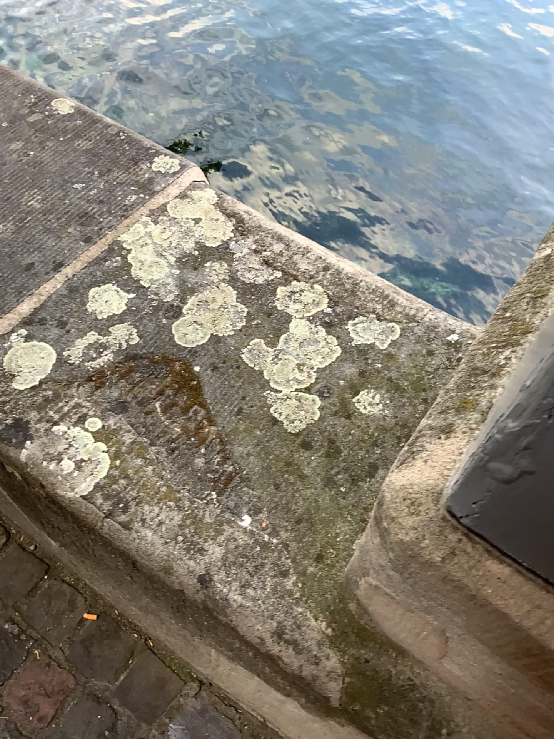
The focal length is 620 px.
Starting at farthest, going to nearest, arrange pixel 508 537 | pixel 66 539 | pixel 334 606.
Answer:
pixel 66 539 > pixel 334 606 > pixel 508 537

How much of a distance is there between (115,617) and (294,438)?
74cm

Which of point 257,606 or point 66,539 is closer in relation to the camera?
point 257,606

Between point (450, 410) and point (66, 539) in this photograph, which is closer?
point (450, 410)

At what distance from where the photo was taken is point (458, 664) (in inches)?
17.0

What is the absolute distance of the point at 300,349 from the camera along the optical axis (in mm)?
658

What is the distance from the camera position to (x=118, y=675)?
1090 millimetres

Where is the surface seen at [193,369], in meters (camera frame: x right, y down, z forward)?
(-0.09, 0.00, 0.64)

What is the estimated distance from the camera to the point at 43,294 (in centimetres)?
69

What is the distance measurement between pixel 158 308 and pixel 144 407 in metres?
0.12

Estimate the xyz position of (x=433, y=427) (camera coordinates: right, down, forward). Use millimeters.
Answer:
(94, 36, 375)

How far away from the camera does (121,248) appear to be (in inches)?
28.9

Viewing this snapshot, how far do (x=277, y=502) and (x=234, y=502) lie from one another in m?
0.04

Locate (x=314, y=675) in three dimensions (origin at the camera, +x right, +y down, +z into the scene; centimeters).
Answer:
(3, 25, 51)

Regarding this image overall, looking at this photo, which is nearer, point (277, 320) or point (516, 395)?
point (516, 395)

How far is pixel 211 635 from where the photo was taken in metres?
0.69

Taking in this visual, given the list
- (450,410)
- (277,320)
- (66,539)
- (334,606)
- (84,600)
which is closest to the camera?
(450,410)

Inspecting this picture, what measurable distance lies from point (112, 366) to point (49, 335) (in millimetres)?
83

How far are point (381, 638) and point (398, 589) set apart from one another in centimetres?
11

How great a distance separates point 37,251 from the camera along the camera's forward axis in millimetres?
725

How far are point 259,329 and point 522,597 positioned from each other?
42cm

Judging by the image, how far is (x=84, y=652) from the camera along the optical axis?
111 centimetres

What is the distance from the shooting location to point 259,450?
60 cm
